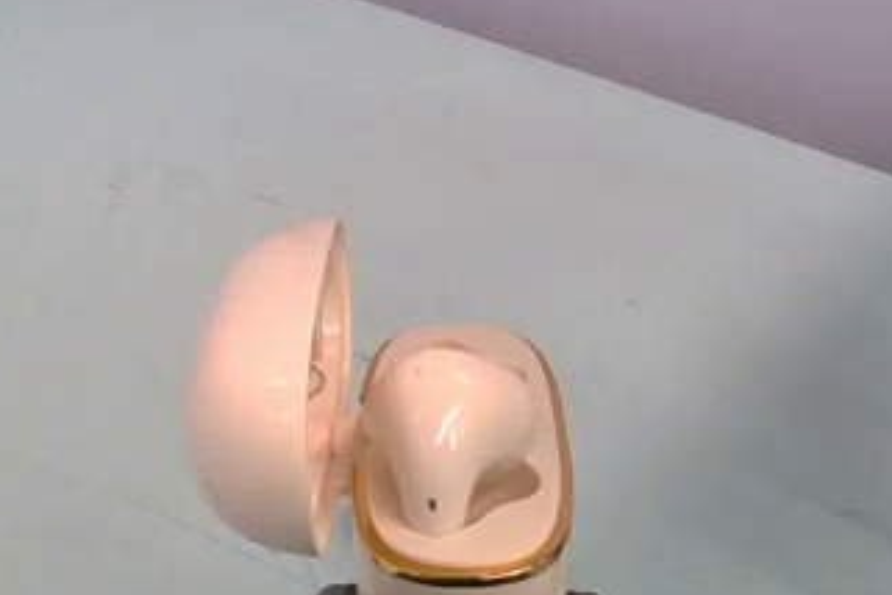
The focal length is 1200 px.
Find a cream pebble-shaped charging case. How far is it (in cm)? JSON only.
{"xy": [465, 582], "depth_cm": 11.4}
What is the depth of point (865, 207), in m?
0.621
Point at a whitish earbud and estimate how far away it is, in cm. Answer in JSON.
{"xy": [448, 404], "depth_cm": 11.5}
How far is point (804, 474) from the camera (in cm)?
45.1
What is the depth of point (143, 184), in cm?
57.3
